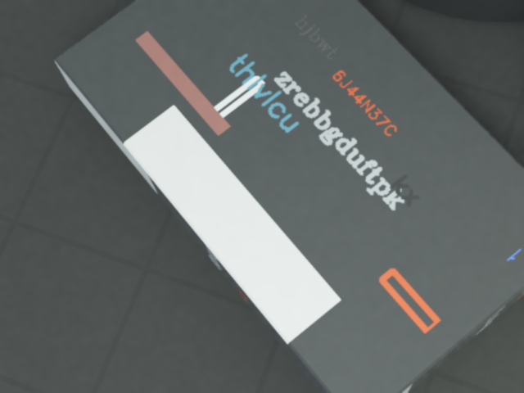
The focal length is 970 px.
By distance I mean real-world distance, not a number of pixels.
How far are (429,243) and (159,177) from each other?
0.285 ft

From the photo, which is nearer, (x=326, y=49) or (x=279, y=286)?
(x=279, y=286)

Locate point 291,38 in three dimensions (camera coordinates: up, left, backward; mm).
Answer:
(52, -10, -322)

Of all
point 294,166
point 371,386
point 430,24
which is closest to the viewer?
point 371,386

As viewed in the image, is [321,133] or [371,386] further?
[321,133]

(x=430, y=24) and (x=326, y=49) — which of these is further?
(x=430, y=24)

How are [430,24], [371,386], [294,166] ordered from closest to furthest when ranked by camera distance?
[371,386] → [294,166] → [430,24]

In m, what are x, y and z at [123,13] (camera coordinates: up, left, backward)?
(0.062, 0.047, -0.329)

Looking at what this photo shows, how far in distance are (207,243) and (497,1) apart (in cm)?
12.7

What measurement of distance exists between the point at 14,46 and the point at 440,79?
6.05 inches

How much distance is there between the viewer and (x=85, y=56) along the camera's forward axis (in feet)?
1.066

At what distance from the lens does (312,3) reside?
12.82 inches

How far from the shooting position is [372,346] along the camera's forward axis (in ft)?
0.942

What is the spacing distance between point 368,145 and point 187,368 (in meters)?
0.092

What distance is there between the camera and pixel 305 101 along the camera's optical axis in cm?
31.4

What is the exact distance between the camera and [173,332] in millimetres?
316

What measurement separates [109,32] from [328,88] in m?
0.077

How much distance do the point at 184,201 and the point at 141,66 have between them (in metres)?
0.050

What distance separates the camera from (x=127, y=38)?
326 mm

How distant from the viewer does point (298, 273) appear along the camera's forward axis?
296 mm

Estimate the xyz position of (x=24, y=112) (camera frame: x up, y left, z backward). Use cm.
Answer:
(3.0, 8.4, -34.5)

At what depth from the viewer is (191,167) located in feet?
1.015

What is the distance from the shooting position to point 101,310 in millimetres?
320
